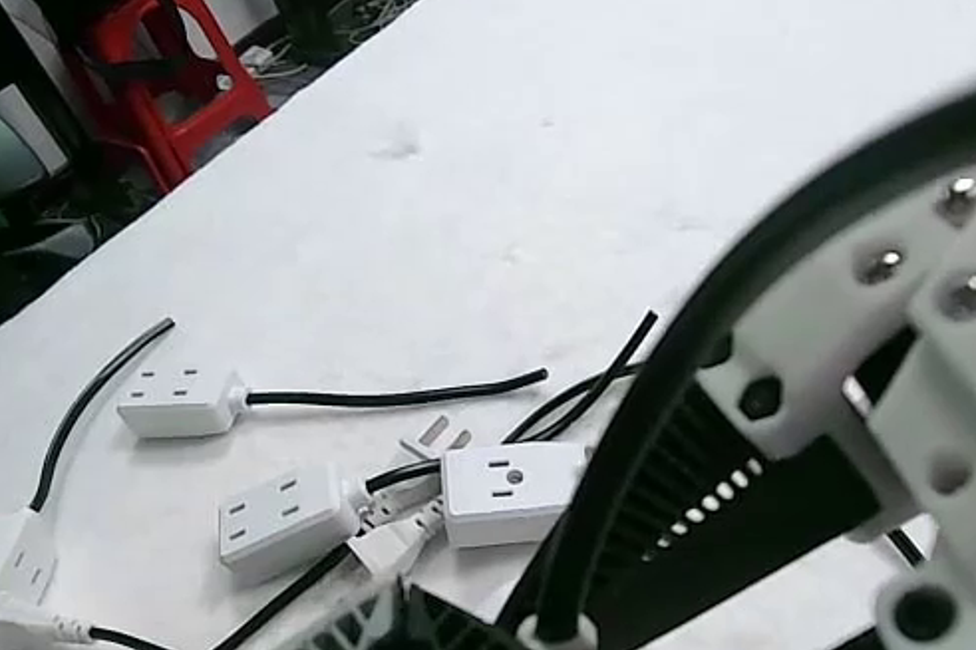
Prompt: If this photo were flipped top to bottom, would the white connector block seen at (505, 493) appear to the right or left of the plug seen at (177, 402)?
Response: Right.

Prompt: If someone named the wrong side of the plug for the white connector block seen at (505, 493) from the camera's view, which side would the error say: left or right?
Response: Left.

